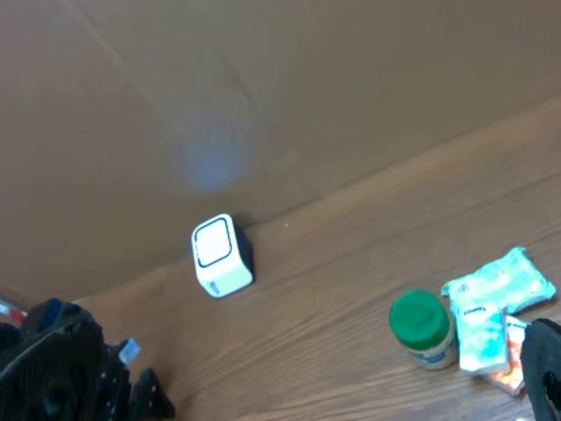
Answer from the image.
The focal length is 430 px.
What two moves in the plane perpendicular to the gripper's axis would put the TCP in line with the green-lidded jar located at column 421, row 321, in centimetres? 11.3 to the right, 27.1 down
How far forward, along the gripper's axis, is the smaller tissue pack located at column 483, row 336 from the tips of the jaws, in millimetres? 286
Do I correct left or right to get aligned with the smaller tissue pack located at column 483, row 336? right
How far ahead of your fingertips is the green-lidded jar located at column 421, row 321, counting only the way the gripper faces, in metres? 0.301
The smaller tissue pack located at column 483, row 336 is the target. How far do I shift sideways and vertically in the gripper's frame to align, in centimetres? 17.9 to the right, 27.8 down
